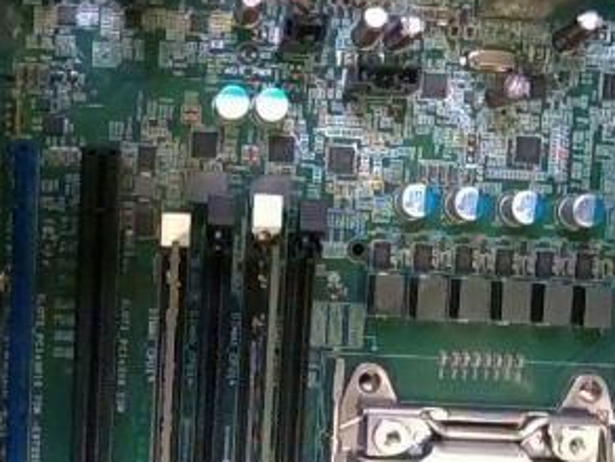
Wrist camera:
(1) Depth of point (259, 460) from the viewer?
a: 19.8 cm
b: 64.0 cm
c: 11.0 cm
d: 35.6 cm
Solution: a: 19.8 cm
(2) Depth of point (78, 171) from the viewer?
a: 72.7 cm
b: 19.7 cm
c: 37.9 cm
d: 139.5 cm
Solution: b: 19.7 cm
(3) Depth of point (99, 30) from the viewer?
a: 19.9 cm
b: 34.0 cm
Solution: a: 19.9 cm
